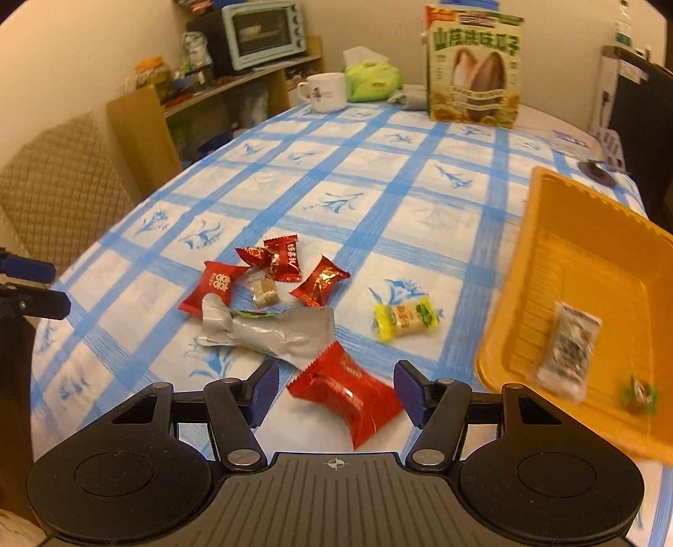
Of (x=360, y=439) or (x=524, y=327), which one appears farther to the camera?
(x=524, y=327)

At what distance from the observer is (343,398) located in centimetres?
18.0

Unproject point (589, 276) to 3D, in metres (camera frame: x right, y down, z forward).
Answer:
(0.266, -0.016, 0.251)

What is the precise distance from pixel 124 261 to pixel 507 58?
2.361ft

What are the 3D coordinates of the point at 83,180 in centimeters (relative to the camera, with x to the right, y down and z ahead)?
(-81.3, -35.6, 72.6)

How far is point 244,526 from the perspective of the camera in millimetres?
38

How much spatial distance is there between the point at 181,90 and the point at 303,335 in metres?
1.18

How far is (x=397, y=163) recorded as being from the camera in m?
0.42

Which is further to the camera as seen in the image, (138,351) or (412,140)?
(412,140)

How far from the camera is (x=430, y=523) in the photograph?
3.9 cm

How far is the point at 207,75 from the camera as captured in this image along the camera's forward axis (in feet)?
2.95

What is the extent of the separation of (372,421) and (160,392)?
131 mm

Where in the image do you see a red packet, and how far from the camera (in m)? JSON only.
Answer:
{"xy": [345, 394], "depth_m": 0.180}

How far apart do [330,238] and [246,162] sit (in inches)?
10.46

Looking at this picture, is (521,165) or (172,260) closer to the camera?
(172,260)

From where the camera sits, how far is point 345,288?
0.895 ft

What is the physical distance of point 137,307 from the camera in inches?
11.18

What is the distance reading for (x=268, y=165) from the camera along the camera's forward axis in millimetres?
457
